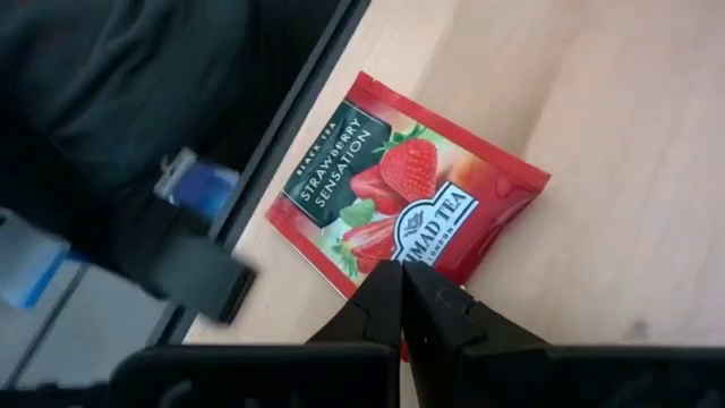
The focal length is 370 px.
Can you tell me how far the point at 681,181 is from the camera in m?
0.090

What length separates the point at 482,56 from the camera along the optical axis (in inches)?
5.06

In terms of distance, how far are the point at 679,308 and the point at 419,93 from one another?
96 millimetres

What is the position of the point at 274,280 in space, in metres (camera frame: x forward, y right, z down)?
(0.131, -0.032, 0.026)

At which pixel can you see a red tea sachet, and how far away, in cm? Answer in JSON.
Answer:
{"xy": [409, 194], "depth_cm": 11.2}

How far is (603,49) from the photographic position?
11.1 cm

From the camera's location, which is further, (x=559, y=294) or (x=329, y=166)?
(x=329, y=166)

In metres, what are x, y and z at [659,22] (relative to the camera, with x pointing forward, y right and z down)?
(0.107, 0.085, -0.053)

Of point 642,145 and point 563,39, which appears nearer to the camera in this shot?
point 642,145

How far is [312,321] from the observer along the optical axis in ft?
0.390

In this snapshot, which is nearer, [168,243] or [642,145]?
[642,145]

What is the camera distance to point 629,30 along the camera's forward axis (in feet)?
0.359

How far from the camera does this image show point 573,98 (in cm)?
10.9

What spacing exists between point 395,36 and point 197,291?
0.411 feet

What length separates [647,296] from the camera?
0.085 meters

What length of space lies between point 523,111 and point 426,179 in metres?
0.038

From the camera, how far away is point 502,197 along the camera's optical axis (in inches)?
3.91

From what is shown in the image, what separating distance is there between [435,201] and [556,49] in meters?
0.064
